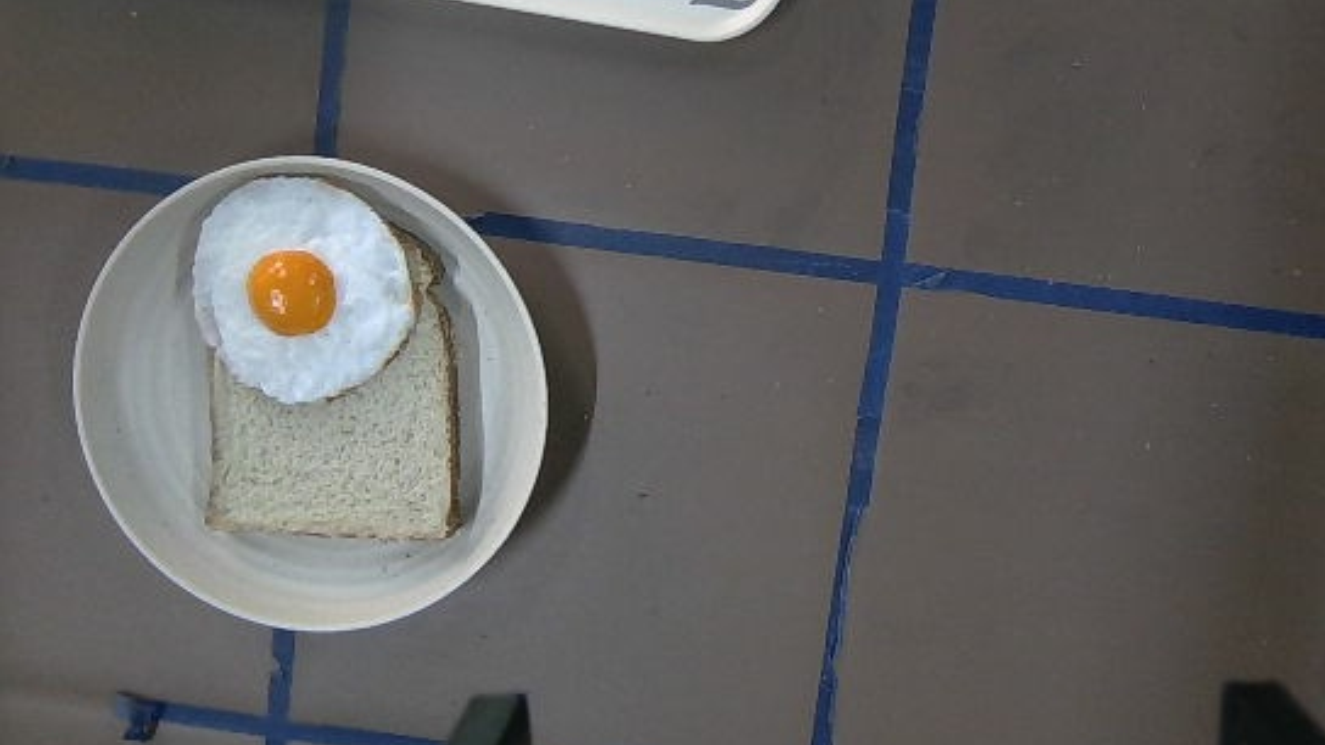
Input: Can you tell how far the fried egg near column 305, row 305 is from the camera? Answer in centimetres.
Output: approx. 45.9 cm
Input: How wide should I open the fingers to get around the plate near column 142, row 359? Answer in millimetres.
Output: approx. 200 mm
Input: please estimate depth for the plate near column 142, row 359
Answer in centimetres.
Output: approx. 48.5 cm
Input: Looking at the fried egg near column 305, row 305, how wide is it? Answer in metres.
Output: approx. 0.091 m
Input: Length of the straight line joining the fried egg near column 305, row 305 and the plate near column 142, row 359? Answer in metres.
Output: approx. 0.088 m
